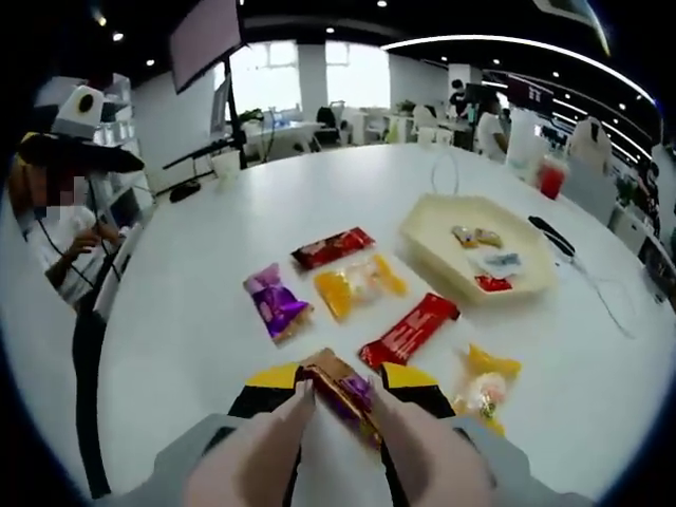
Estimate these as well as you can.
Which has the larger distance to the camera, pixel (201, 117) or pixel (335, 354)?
Pixel (201, 117).
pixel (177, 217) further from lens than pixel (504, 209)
Yep.
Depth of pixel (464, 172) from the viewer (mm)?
516 mm.
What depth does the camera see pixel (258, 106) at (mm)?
3484 mm.
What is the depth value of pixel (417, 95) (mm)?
4522 mm.
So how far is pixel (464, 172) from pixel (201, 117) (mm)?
4270 mm.
